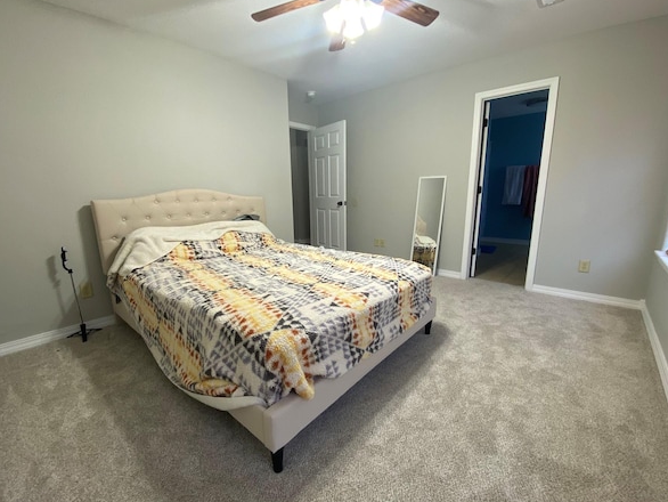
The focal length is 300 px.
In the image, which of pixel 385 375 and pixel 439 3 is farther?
pixel 439 3

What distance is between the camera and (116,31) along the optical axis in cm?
234

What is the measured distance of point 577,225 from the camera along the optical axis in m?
2.90

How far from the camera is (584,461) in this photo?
3.98 feet

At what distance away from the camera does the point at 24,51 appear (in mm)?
1986

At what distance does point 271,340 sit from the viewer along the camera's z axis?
1.11 meters

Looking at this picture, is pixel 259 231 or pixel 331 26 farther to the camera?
pixel 259 231

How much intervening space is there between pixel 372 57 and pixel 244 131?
4.94 feet

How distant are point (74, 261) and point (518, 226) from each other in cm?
662

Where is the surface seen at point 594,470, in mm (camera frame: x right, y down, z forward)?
(1005, 850, 1173)

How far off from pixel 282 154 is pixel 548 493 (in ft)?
11.6

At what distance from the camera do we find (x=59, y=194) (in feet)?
7.16

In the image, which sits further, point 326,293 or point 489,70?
point 489,70

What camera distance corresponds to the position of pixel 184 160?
2816 mm

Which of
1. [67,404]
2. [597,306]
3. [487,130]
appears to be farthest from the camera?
[487,130]

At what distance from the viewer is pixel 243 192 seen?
3312mm

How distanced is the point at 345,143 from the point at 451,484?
3.85m

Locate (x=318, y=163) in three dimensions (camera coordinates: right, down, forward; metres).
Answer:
(-0.24, -1.28, 4.44)

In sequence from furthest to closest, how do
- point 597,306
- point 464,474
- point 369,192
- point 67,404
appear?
1. point 369,192
2. point 597,306
3. point 67,404
4. point 464,474

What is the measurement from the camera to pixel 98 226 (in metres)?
2.25

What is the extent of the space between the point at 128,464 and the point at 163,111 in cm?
265

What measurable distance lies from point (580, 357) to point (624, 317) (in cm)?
100

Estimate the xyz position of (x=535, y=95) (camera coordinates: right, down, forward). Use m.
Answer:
(2.79, -2.16, 4.31)
